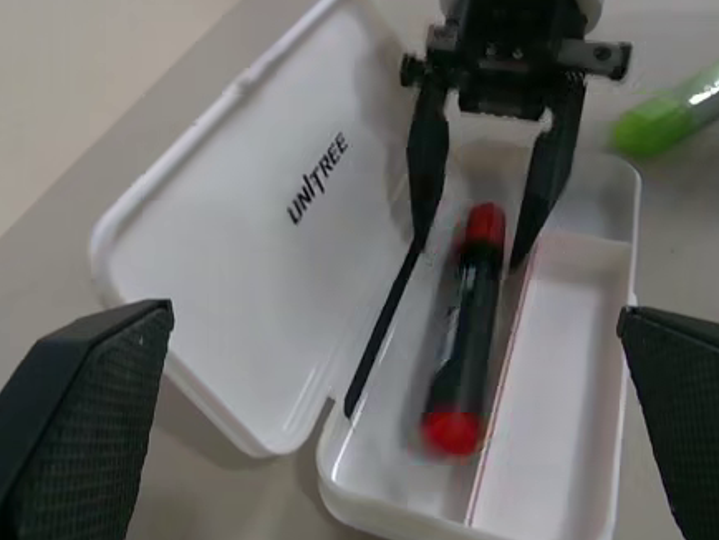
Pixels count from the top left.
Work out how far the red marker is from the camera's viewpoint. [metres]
0.230 metres
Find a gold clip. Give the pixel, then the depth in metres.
I don't see any gold clip in this image.
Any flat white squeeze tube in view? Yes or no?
No
